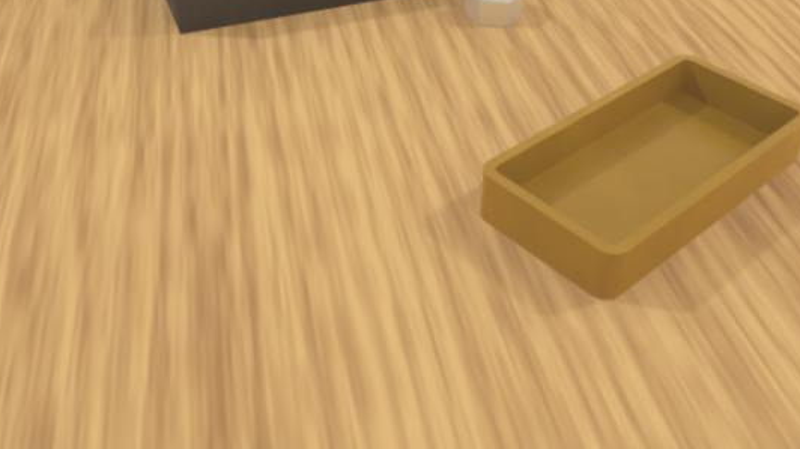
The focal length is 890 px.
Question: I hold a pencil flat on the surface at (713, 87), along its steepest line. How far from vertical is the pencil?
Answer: 0 degrees

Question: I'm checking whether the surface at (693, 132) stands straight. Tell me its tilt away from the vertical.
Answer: 90 degrees

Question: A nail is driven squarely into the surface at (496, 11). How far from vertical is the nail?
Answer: 90 degrees

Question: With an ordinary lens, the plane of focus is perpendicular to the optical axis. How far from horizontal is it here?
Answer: 49 degrees

